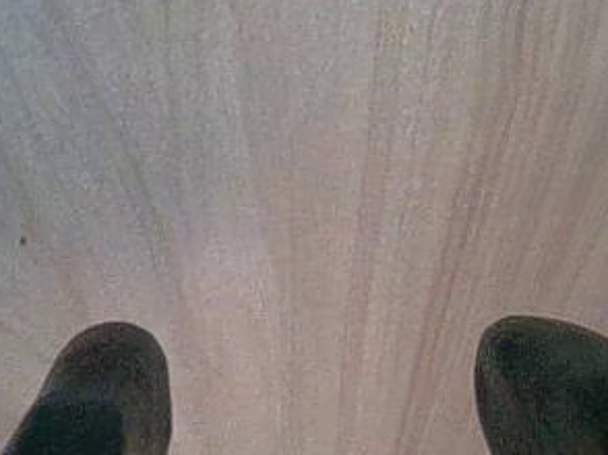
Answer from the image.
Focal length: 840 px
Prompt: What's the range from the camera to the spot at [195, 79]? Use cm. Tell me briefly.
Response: Close to 15.4 centimetres.

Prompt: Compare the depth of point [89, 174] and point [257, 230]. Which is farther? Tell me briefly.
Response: Probably point [257, 230].

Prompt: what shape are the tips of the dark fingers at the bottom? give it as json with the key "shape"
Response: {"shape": "rounded"}

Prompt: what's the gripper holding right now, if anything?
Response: nothing

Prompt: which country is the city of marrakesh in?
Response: marrakesh is in morocco.

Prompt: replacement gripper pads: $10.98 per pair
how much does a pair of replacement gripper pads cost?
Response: a pair of replacement gripper pads costs $10.98.

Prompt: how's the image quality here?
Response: it's grainy and a bit blurry, with fairly dull lighting.

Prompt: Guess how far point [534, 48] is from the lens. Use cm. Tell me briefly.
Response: About 20.5 centimetres from the camera.

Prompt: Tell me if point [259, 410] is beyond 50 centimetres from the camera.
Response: no

